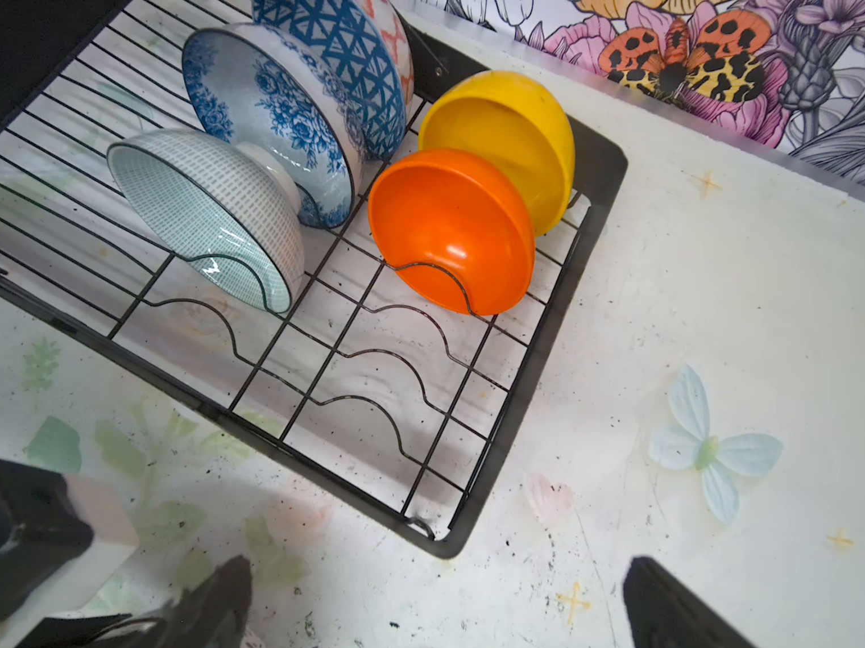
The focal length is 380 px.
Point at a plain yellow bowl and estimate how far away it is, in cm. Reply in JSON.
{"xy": [497, 117], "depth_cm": 23.8}
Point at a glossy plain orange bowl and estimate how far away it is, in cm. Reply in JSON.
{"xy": [447, 211], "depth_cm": 25.5}
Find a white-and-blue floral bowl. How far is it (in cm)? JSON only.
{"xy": [269, 98], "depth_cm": 26.5}
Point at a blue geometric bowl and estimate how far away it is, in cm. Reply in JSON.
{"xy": [330, 24], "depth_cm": 21.5}
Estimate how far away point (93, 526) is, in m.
0.119
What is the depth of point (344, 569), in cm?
25.7
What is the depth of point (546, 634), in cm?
26.3
